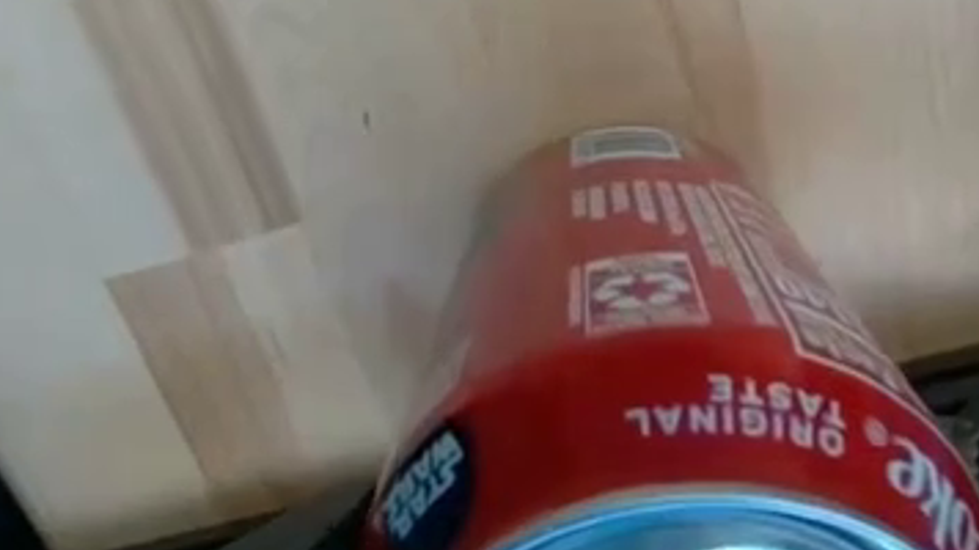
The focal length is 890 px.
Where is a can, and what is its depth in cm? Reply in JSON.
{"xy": [680, 545], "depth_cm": 7.4}
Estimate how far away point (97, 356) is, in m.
0.190
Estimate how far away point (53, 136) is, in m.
0.171
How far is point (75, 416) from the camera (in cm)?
19.5
